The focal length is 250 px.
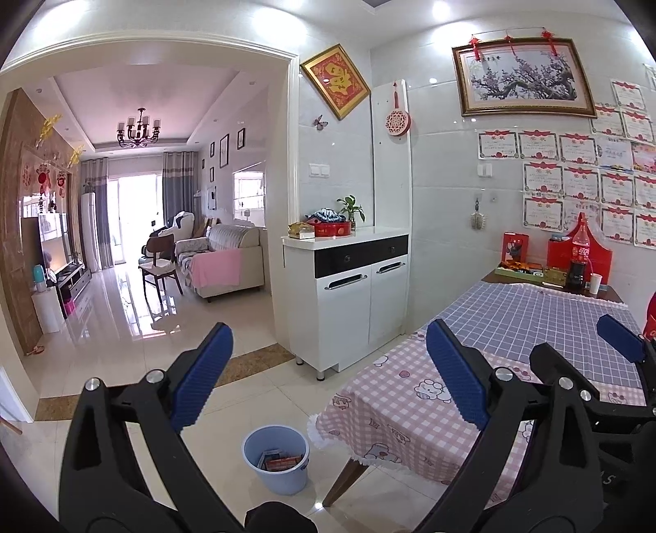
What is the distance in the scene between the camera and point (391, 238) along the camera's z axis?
5.551 ft

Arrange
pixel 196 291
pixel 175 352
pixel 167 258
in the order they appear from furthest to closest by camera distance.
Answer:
pixel 167 258, pixel 196 291, pixel 175 352

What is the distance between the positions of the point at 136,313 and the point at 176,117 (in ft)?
10.29

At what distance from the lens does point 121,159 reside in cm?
399.4

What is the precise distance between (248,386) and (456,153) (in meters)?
2.04

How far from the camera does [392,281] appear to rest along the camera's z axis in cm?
175.7

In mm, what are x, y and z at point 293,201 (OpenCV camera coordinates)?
(-225, -314, 1526)

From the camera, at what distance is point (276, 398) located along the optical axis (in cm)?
126.7

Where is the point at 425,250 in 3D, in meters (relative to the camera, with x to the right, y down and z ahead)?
(0.703, -0.017, 1.777)

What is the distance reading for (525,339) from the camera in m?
0.53

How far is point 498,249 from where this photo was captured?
1352 millimetres

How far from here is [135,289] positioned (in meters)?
2.87

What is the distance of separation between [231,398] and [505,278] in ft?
5.41

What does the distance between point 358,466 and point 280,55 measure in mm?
2076

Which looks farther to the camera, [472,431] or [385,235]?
[385,235]

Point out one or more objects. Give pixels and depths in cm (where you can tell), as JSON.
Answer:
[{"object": "paper cup", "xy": [595, 283]}, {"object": "table", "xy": [512, 328], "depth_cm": 59.7}, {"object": "light blue bin", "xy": [275, 458], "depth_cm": 78.3}, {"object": "white cabinet", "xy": [349, 299], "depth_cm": 147.1}, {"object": "cola bottle", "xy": [578, 258]}]

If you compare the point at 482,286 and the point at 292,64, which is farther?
the point at 292,64

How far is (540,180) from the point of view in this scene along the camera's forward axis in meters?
1.07
